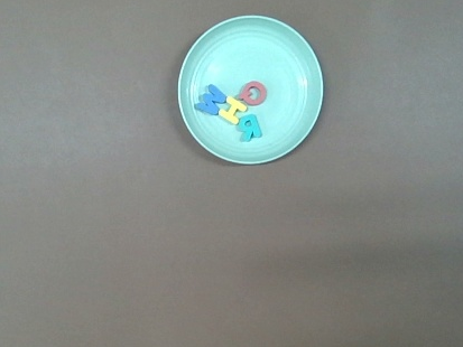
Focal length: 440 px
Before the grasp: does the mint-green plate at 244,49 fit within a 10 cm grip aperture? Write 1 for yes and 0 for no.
0
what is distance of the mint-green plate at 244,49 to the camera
60.5 cm
